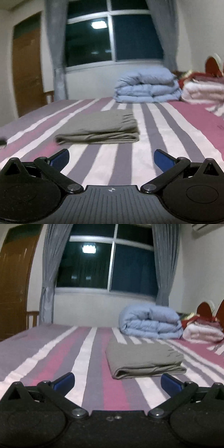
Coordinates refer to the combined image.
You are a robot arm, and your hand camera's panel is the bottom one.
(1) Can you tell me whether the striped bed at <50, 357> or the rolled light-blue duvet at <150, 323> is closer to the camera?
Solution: The striped bed
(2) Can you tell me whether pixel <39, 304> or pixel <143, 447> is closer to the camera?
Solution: Pixel <143, 447>
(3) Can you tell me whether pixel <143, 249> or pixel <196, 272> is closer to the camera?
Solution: Pixel <196, 272>
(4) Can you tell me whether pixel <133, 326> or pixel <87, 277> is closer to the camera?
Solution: Pixel <133, 326>
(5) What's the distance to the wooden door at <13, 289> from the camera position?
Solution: 1.52 m
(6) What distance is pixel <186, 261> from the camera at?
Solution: 1.69 m
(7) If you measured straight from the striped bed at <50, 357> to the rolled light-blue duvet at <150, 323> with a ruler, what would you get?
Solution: 0.79 m
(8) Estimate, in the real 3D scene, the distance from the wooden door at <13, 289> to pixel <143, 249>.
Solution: 2.14 m
